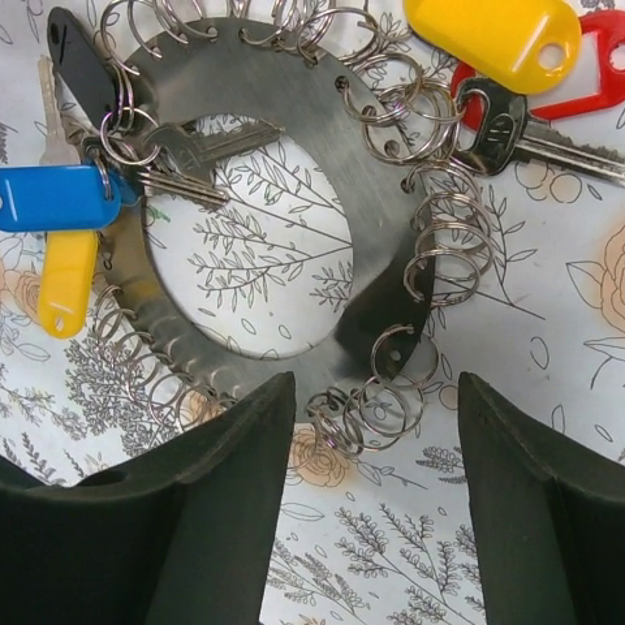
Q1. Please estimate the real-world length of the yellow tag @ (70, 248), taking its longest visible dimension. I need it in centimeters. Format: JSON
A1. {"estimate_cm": 4.1}

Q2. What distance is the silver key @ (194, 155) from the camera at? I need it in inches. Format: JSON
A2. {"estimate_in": 6.8}

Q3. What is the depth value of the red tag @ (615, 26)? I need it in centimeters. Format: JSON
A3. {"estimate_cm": 12.1}

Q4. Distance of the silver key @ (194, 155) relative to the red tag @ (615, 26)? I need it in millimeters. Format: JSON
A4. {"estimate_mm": 131}

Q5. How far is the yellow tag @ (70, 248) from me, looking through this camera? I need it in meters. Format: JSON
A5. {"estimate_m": 0.185}

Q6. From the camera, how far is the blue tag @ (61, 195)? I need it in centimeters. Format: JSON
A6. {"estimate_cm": 17.5}

